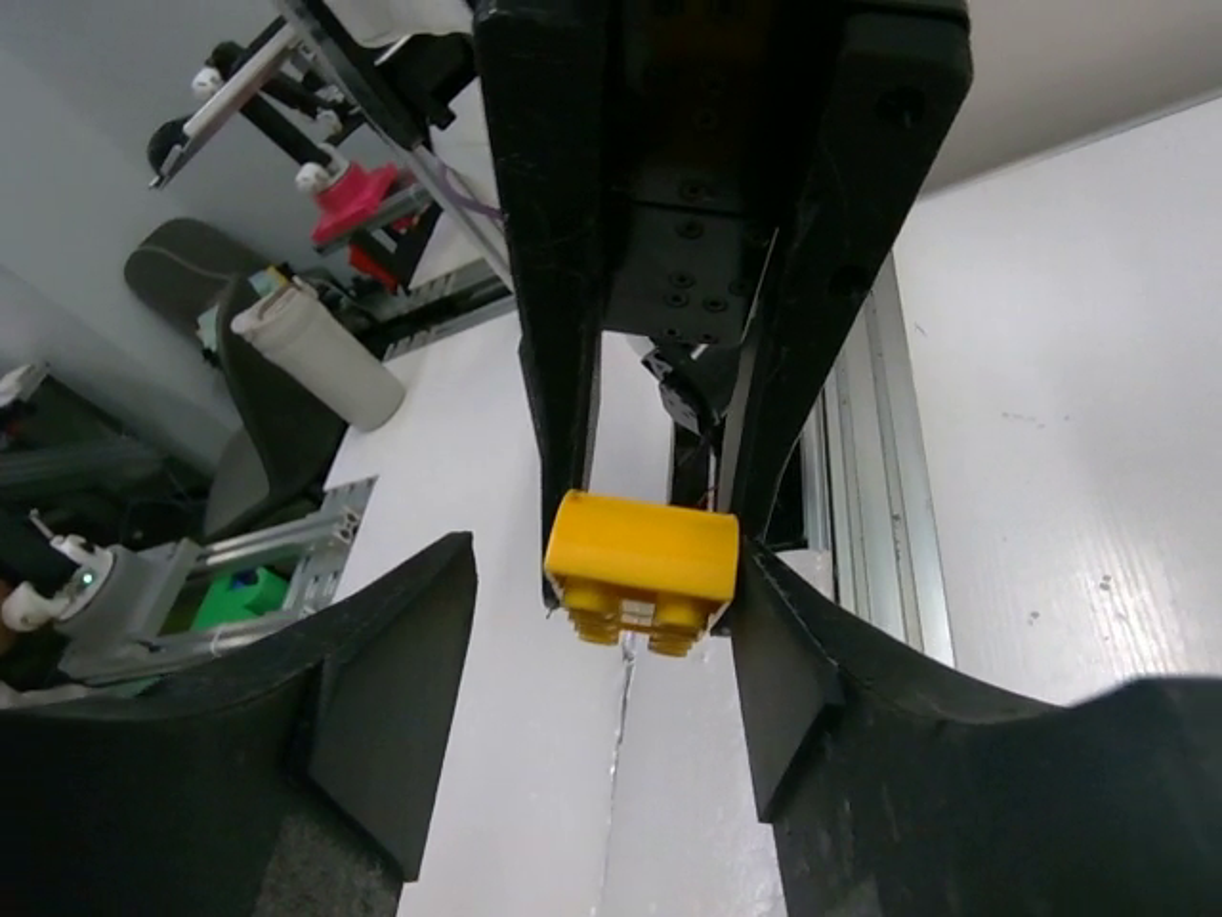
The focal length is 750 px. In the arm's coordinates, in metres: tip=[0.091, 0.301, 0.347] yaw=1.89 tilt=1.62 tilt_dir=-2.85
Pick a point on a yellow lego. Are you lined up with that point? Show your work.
Yellow lego: at (646, 568)
Spot straight below the gripper: (937, 904)
Offset right in the picture ≈ 0.017 m (measured parallel to the ground, though from here the point appears left of the landing spot)
Offset up in the picture ≈ -0.018 m (measured parallel to the ground, though from here the point appears above the landing spot)
Picture right, in the arm's axes = (cos(yaw), sin(yaw)) = (cos(1.89), sin(1.89)) = (-0.314, 0.949)
Picture up, in the arm's axes = (-sin(yaw), cos(yaw)) = (-0.949, -0.314)
Move = offset right × picture right + offset up × picture up = 0.017 × (-0.314, 0.949) + (-0.018) × (-0.949, -0.314) = (0.012, 0.022) m
Goal = tip + move = (0.091, 0.301) + (0.012, 0.022) = (0.103, 0.323) m
Distance to move = √(0.012² + 0.022²) = 0.025 m
Lined up (within 0.02 m)? 0.025 ≥ 0.02, so no
